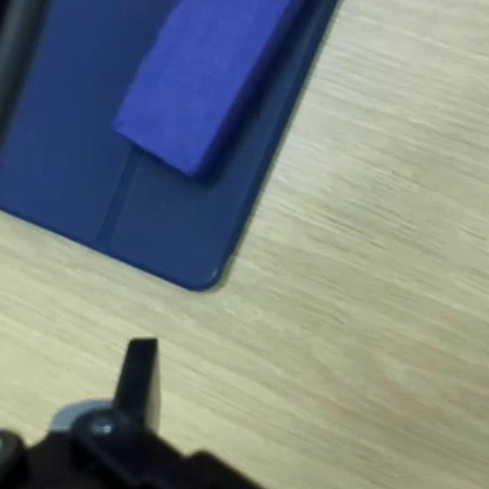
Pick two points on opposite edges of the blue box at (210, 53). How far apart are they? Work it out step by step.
Real size ~ 5.0 cm
Opposite edges: (161, 26), (256, 79)
Size in pixels = sqrt((256 - 161)**2 + (79 - 26)**2) = 109 px
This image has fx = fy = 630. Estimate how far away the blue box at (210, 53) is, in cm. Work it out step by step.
Distance from the camera = focal length * real size / size in pixels = 630 * 5.0 / 109 = 28.9 cm
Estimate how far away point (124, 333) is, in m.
0.359
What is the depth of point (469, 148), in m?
0.321
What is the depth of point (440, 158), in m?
0.323
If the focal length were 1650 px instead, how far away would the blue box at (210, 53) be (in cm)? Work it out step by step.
Distance from the camera = focal length * real size / size in pixels = 1650 * 5.0 / 109 = 75.7 cm
